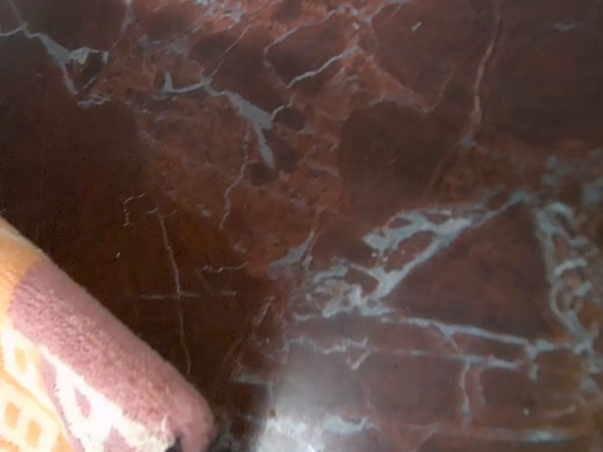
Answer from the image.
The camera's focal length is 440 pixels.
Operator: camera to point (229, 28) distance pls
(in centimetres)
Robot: 15.0 centimetres
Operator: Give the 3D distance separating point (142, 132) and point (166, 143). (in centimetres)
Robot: 1.1 centimetres
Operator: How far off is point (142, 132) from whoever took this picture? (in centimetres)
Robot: 16.2 centimetres
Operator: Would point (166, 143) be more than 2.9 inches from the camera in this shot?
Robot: Yes
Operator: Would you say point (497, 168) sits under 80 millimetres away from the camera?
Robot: No
